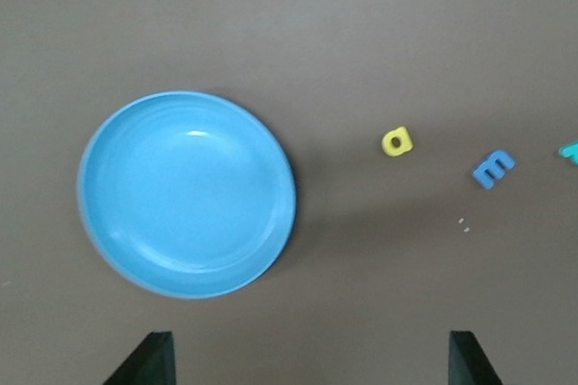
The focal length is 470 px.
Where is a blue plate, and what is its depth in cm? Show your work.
Position in the image: (188, 191)
Edges: (78, 194), (295, 194)
Apparent span = 295 - 78 = 217 px
True span ~ 19.9 cm
Depth = focal length * true span / apparent span = 470 * 19.9 / 217 = 43.1 cm
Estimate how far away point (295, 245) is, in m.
0.464
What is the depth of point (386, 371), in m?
0.494
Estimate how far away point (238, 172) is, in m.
0.442
